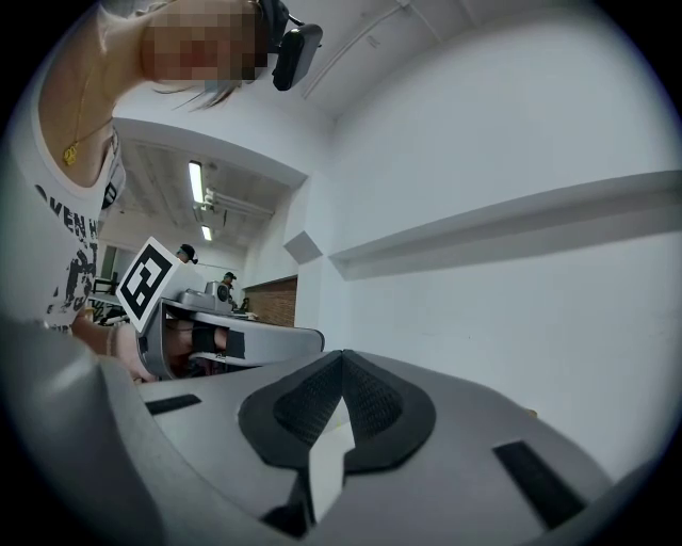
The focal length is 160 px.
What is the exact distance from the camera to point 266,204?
3323 millimetres

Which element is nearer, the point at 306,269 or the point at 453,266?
the point at 453,266

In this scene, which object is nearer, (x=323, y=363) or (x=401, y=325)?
(x=323, y=363)

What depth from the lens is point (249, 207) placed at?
2.912m

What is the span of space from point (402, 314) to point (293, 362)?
782 mm

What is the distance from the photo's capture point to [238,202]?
8.862ft

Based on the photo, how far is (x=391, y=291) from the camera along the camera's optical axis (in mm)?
846

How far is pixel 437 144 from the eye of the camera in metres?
0.568

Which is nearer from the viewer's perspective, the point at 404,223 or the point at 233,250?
the point at 404,223

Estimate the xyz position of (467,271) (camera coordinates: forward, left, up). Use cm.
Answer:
(56.3, -51.1, -0.5)

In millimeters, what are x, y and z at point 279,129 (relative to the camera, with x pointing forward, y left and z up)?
(1115, 568, 1268)

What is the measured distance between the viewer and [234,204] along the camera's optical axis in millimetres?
2723

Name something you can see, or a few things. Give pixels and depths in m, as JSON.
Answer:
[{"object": "brick wall", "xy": [279, 301], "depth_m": 2.366}]

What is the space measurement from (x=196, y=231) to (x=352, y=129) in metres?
6.564

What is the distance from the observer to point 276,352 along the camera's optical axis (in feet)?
0.361

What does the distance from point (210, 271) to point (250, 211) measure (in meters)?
4.413

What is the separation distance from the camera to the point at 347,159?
1.140 metres

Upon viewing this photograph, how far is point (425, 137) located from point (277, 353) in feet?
3.317
